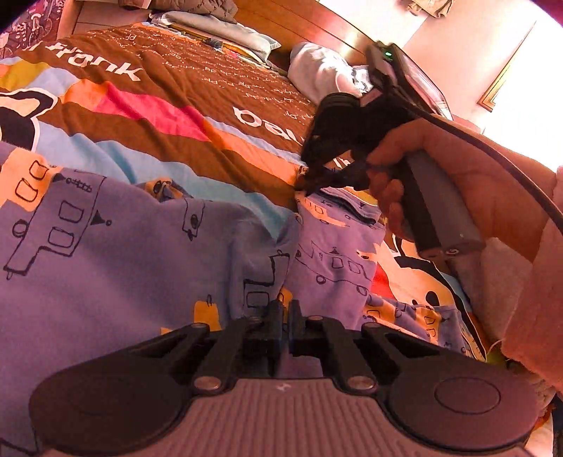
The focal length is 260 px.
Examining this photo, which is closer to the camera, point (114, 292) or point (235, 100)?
point (114, 292)

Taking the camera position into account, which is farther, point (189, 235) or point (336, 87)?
point (336, 87)

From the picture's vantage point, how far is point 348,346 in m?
0.08

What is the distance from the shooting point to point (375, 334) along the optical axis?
0.281ft

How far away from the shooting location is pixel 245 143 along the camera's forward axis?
32.1cm

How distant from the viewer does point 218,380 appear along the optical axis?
5.9 centimetres

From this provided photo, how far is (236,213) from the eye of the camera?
175mm

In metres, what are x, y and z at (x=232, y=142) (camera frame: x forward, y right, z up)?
(0.297, -0.063, 0.122)

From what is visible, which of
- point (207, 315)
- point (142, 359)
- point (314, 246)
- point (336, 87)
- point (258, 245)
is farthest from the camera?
point (336, 87)

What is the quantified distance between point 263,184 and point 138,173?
0.13 m

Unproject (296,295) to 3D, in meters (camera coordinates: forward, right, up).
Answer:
(0.174, 0.008, -0.036)

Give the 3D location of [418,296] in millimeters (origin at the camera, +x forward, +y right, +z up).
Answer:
(303, 175, -69)

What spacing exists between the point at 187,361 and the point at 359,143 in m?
0.19

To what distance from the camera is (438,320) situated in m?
0.26

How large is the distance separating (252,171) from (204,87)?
0.882 feet

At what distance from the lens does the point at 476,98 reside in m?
0.95

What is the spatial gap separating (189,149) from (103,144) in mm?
89

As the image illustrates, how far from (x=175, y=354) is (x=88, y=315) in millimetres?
51

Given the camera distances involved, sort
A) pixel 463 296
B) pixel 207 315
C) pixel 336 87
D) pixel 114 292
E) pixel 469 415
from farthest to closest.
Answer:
pixel 336 87 > pixel 463 296 > pixel 207 315 > pixel 114 292 > pixel 469 415

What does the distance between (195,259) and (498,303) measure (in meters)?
0.44

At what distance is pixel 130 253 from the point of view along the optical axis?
11.3 centimetres

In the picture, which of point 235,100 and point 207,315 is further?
point 235,100

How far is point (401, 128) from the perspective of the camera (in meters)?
0.16
